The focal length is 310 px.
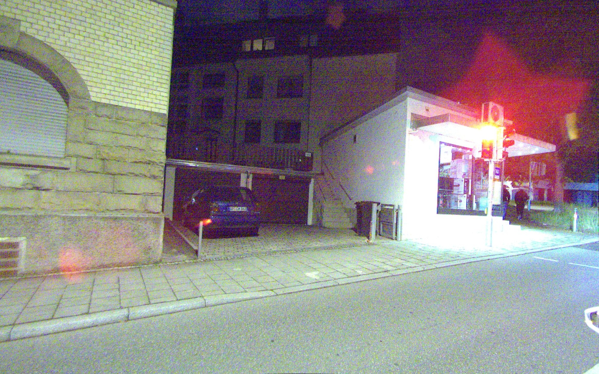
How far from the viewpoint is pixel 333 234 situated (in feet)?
30.5

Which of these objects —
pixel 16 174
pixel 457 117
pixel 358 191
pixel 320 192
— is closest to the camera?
pixel 16 174

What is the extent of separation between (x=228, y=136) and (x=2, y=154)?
1472cm

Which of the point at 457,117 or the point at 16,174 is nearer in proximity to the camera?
the point at 16,174

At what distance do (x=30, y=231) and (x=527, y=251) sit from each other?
1046 centimetres

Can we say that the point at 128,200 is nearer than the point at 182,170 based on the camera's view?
Yes

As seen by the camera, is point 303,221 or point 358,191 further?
point 303,221

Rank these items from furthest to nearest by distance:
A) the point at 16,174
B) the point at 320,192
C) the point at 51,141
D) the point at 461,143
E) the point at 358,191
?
the point at 320,192, the point at 358,191, the point at 461,143, the point at 51,141, the point at 16,174

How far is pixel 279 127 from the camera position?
20073mm

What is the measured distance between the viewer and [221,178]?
12554 mm

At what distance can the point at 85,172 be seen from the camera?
5065 millimetres

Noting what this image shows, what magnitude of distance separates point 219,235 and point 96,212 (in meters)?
3.47

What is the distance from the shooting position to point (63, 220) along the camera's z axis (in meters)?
4.85

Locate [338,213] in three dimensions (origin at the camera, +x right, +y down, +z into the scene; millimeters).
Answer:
(1519, 988, 12844)

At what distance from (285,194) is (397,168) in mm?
5662

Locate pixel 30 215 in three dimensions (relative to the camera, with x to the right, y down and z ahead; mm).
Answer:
(-4100, 380, 4645)

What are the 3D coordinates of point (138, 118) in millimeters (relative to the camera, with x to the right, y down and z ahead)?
(-2883, -1210, 5435)

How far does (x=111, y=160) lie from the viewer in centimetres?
526

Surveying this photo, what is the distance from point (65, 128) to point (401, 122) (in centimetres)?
795

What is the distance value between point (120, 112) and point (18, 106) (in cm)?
139

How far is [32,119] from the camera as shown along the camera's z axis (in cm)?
490

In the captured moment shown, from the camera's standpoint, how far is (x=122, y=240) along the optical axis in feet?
17.4

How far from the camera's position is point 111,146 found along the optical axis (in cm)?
523
